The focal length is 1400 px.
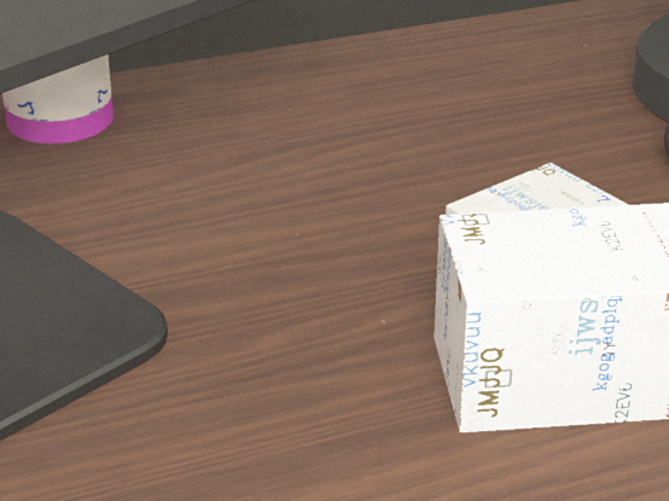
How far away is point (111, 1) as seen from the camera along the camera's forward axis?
0.662 m

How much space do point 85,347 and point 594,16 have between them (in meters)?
0.510

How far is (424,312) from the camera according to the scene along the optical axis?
2.271ft

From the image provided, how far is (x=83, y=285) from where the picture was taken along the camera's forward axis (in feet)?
2.278

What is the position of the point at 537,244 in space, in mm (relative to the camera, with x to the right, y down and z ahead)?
(89, -3, 614)

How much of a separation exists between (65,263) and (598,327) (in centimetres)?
27.6

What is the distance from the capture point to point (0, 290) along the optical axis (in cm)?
69.1

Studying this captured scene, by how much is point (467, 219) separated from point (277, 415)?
0.123 metres

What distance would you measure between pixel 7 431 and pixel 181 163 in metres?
0.253

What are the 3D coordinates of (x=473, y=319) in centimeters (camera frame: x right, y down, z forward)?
(5.8, 2.8, 58.2)

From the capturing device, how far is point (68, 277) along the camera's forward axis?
2.299 ft

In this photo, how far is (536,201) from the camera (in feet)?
2.387

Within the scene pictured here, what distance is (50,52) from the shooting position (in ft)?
2.124

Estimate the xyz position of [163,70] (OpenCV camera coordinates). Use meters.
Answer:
(-0.113, -0.119, 0.926)

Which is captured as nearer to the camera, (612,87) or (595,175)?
(595,175)

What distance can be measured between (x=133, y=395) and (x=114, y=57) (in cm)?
64.5

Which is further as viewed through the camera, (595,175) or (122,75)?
(122,75)

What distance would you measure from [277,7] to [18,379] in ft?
2.276

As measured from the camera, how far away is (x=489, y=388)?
60.2 centimetres

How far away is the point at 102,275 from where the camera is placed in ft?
2.302
